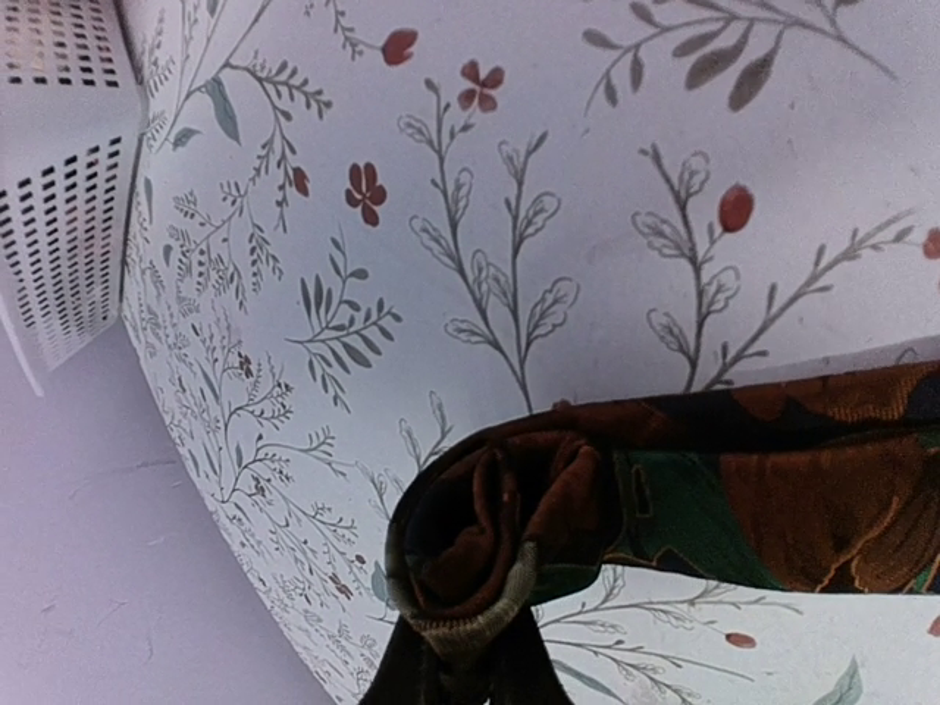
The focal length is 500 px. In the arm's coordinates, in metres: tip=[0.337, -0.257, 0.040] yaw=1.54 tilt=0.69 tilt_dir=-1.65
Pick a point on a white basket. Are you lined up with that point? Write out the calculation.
White basket: pixel (69, 94)
Spot straight below the gripper: (559, 508)
Error right in the picture ≈ -0.237 m
Error up in the picture ≈ 0.130 m
Picture right, in the arm's axes = (cos(yaw), sin(yaw)) = (cos(1.54), sin(1.54)) = (0.031, 1.000)
Picture up, in the arm's axes = (-sin(yaw), cos(yaw)) = (-1.000, 0.031)
Move = error right × picture right + error up × picture up = -0.237 × (0.031, 1.000) + 0.130 × (-1.000, 0.031) = (-0.137, -0.233) m
New position = tip + move = (0.337, -0.257) + (-0.137, -0.233) = (0.200, -0.490) m
Distance to move = √((-0.137)² + (-0.233)²) = 0.270 m
Lined up (within 0.02 m)? 0.270 ≥ 0.02, so no
